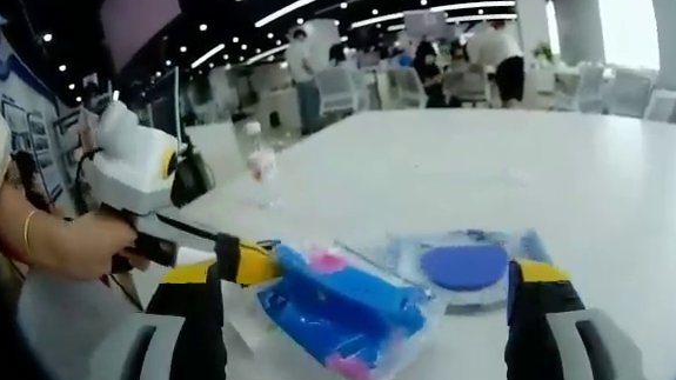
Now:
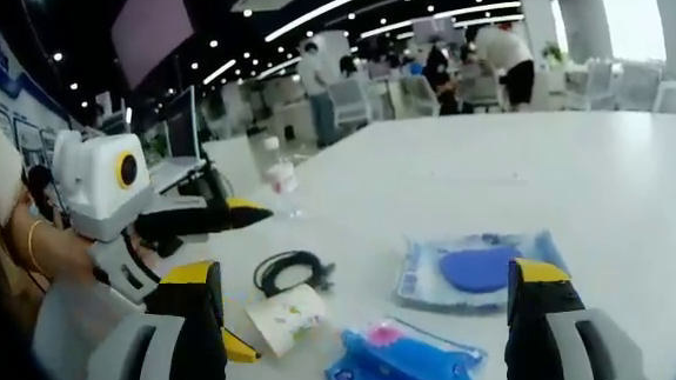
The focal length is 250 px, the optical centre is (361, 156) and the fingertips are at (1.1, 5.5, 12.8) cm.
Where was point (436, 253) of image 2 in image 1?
[419, 248]
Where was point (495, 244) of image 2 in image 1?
[480, 240]
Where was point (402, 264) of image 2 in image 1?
[383, 258]
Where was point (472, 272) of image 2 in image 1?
[455, 269]
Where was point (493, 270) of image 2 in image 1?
[477, 267]
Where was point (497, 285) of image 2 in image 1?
[482, 283]
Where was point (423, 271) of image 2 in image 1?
[405, 266]
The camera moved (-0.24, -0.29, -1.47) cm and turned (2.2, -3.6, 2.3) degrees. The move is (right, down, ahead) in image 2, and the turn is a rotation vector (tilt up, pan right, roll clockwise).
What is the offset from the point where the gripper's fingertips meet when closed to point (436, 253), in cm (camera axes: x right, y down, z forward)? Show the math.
Same point in image 1: (419, 248)
Lens distortion: small
Corrected for the turn = (419, 248) rotated by (-2.2, 3.6, -2.3) degrees = (441, 258)
Shift in x = 441 - 436 = 5 px, too small to triangulate
Depth by eye ≈ 31.4 cm
Right of the camera ≈ 10.3 cm
Down from the camera ≈ 13.3 cm
Offset = (right, down, depth) - fingertips = (10.3, 13.3, 31.4) - (1.1, 5.5, 12.8) = (9.2, 7.8, 18.6) cm
Between the fingers? no
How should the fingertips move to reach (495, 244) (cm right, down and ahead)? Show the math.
Same point in image 1: (480, 240)
Lens distortion: too large to triangulate
Depth by eye ≈ 29.6 cm
Right of the camera ≈ 18.6 cm
Down from the camera ≈ 12.2 cm
Offset = (right, down, depth) - fingertips = (18.6, 12.2, 29.6) - (1.1, 5.5, 12.8) = (17.5, 6.7, 16.8) cm
Between the fingers? no
